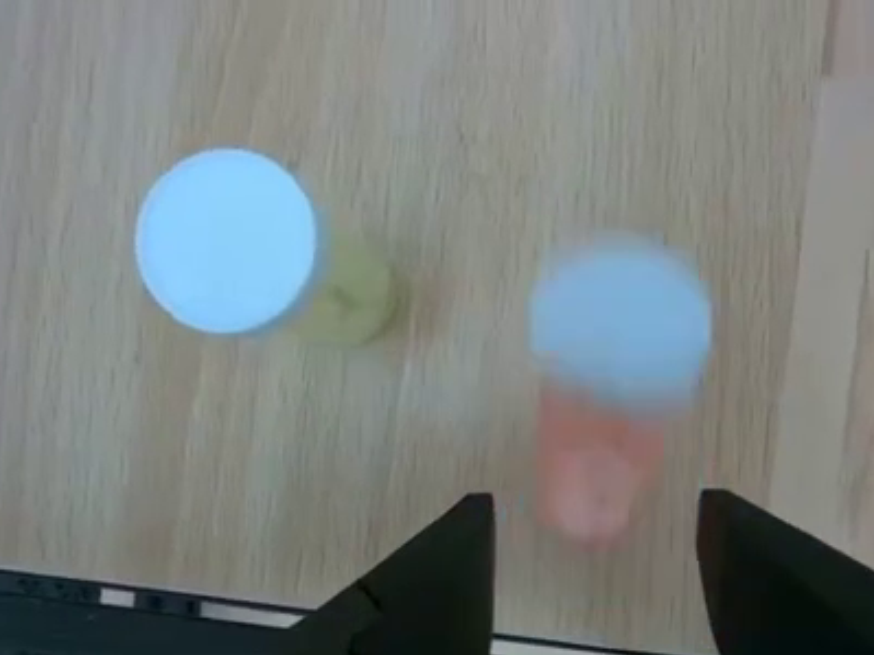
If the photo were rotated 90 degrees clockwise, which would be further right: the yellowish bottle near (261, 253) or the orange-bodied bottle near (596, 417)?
the yellowish bottle
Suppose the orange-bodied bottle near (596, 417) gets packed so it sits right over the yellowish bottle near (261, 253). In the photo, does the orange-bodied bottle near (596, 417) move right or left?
left
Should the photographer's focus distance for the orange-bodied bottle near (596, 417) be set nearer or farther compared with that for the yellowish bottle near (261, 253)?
farther
